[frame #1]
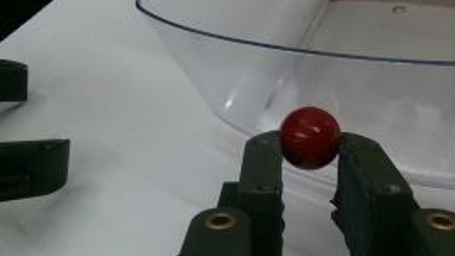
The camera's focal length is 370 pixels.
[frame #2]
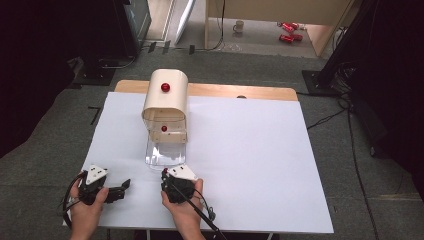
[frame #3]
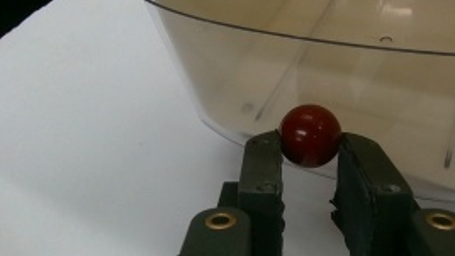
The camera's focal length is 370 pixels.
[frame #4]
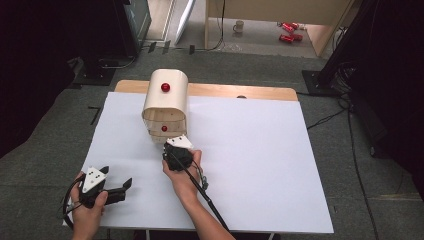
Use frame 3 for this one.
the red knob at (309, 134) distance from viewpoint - 4.0 inches.
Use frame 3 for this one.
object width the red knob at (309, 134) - 0.7 inches.
